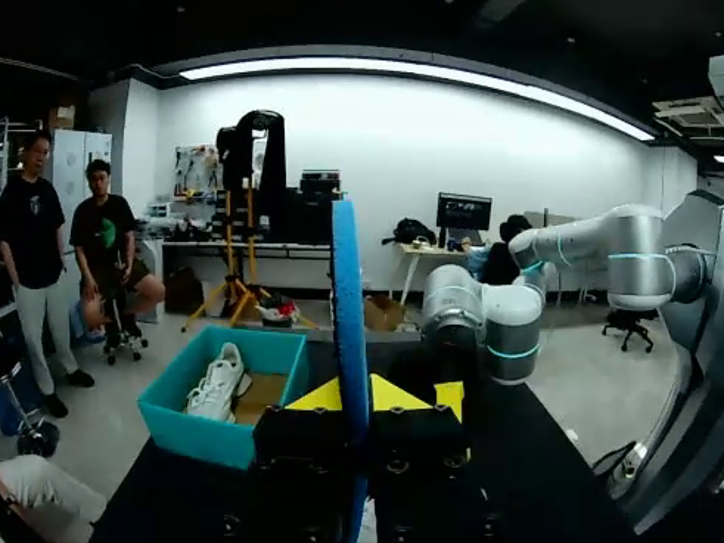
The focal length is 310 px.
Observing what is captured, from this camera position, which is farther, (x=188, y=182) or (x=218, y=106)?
(x=188, y=182)

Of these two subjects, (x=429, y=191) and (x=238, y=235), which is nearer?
(x=238, y=235)

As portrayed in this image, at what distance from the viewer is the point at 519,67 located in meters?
2.383

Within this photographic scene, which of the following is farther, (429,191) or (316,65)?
(429,191)

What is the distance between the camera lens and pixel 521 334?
451 mm

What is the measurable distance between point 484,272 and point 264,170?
1.844 meters

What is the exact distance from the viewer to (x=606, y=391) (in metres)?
1.671

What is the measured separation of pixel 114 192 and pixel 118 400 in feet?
6.964

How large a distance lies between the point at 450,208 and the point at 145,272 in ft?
9.356

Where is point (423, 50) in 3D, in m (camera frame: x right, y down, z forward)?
(0.586, -2.068, 2.361)

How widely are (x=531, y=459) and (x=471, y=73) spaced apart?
297.5 cm

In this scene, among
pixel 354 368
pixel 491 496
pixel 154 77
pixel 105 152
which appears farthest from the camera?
pixel 154 77

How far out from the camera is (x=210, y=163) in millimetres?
2998

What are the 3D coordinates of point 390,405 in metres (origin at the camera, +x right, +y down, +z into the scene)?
(0.009, 0.042, 0.092)

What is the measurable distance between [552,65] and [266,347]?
12.009 ft

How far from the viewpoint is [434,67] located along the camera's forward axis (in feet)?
7.670

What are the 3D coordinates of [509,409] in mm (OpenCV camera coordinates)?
(390, 371, 707)

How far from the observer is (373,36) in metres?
2.309

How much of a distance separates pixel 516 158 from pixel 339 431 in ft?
11.899

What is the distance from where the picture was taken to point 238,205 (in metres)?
2.589

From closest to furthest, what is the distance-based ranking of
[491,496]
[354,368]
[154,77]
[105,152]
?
[354,368] < [491,496] < [105,152] < [154,77]

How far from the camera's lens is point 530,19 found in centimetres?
197.9

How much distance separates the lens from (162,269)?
2.947 m
